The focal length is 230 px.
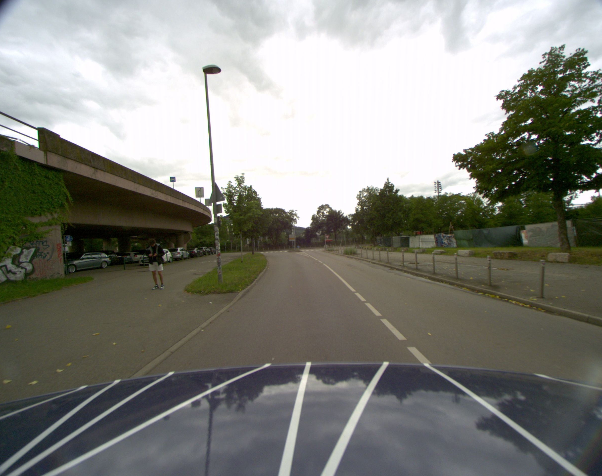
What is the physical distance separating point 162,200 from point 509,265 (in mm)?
26089

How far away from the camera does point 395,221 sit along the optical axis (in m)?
31.1

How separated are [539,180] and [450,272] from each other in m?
6.21

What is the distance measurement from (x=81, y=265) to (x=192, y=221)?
3052 centimetres

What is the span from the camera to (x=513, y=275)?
8.59 meters

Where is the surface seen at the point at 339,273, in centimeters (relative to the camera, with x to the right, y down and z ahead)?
(209, 195, 1226)

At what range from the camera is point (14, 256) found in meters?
9.82

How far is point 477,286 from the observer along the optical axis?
702cm

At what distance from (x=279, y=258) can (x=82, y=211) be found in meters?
17.2

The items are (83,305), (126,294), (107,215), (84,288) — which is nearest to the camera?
(83,305)

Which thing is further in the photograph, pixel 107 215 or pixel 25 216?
pixel 107 215

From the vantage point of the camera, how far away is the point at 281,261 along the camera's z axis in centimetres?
2225

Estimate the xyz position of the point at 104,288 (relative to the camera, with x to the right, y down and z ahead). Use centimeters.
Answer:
(-838, 216, 1004)

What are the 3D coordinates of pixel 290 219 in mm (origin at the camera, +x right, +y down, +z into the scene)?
(-2950, -5595, 70070)

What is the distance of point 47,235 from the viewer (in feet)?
36.8

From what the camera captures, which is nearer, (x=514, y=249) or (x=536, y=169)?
(x=536, y=169)

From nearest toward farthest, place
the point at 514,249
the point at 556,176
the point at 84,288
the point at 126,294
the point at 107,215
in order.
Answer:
1. the point at 126,294
2. the point at 84,288
3. the point at 556,176
4. the point at 514,249
5. the point at 107,215

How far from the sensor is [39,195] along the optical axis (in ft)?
35.8

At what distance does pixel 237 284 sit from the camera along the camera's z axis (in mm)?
9120

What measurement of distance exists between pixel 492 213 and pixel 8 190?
232 feet

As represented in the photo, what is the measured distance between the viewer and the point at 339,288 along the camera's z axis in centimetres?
816

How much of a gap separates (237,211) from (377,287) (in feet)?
40.8
